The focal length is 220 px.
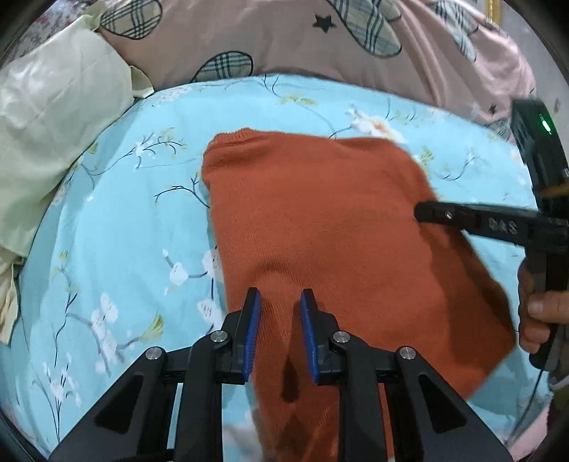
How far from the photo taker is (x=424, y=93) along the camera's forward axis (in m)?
0.377

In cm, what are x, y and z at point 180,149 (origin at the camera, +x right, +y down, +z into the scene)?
(-14.2, -12.9, 27.0)

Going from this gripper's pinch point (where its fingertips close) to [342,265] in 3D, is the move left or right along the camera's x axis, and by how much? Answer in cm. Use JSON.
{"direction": "right", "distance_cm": 4.5}

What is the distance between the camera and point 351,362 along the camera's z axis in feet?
0.217

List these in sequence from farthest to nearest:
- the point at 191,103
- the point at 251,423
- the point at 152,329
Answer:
the point at 191,103, the point at 152,329, the point at 251,423

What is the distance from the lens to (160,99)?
1.113ft

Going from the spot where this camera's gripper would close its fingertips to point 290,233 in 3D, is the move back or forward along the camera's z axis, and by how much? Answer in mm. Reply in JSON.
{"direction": "forward", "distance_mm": 42}

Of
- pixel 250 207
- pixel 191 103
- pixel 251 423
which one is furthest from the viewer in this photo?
pixel 191 103

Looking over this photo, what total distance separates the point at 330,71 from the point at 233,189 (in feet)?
1.293

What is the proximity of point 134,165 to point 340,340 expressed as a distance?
32.7 cm

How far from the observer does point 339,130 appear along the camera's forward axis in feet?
0.974

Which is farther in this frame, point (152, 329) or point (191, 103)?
point (191, 103)

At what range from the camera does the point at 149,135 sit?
285 millimetres

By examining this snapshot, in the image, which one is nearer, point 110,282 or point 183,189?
point 110,282

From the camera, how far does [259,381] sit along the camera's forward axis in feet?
0.392

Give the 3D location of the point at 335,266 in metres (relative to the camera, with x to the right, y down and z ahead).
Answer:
(0.040, 0.018, 0.156)

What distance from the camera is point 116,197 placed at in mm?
222

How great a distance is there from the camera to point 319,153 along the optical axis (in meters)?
0.243

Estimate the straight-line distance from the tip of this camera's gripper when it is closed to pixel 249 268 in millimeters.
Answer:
41

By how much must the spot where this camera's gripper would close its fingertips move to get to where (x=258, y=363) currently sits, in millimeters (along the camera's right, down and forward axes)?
(-14, 43, -5)

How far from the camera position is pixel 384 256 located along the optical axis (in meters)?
0.161

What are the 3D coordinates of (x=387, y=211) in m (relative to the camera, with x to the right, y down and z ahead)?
(0.101, -0.028, 0.190)

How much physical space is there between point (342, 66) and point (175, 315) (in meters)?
0.534

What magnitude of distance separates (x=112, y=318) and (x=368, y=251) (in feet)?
0.747

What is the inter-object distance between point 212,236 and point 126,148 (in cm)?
24.8

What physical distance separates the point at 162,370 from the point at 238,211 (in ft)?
0.492

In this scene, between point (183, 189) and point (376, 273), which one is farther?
point (183, 189)
